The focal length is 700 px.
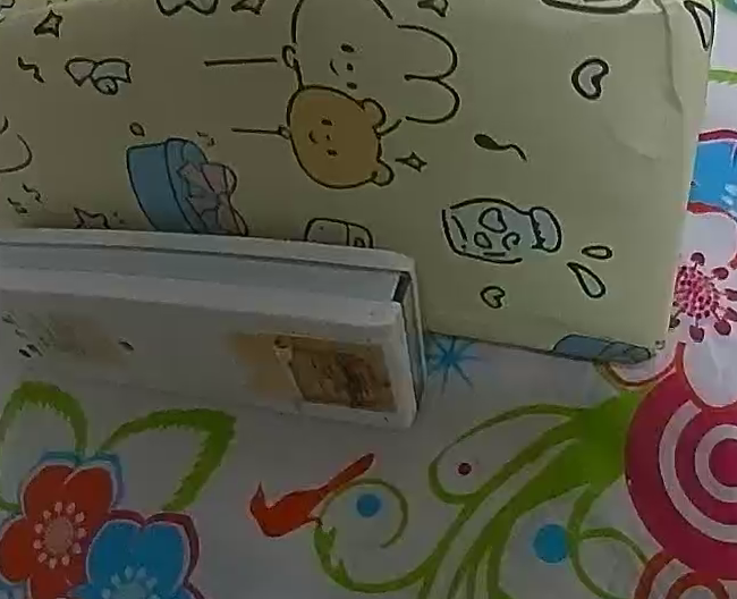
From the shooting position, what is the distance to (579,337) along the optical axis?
15.5 centimetres

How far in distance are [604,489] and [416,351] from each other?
53 millimetres

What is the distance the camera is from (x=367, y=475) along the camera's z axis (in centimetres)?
15.7

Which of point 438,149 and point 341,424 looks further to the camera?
point 341,424

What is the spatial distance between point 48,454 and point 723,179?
0.22 meters

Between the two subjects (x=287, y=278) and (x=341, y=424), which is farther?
(x=341, y=424)

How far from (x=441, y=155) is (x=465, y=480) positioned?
0.07 metres

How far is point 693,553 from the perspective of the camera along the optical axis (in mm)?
135

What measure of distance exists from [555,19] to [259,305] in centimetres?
7.8

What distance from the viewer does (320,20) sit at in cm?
11.1

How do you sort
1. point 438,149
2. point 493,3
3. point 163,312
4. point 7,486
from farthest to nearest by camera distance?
point 7,486 → point 163,312 → point 438,149 → point 493,3

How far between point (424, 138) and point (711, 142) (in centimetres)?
15.0

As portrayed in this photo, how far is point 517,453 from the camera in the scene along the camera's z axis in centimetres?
15.6

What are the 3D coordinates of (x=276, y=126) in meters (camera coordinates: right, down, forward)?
(-0.018, -0.034, 0.131)

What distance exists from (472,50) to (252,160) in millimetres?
52

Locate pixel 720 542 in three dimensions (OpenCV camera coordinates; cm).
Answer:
(7.9, 5.2, 13.5)

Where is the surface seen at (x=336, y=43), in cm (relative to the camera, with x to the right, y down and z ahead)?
(-0.6, -4.4, 11.3)

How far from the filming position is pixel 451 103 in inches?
4.61

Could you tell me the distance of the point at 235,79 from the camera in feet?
0.41

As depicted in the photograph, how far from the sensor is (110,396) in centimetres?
18.3

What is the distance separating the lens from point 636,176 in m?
0.12

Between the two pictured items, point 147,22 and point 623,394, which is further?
point 623,394

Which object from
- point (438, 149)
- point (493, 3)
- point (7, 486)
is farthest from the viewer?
point (7, 486)
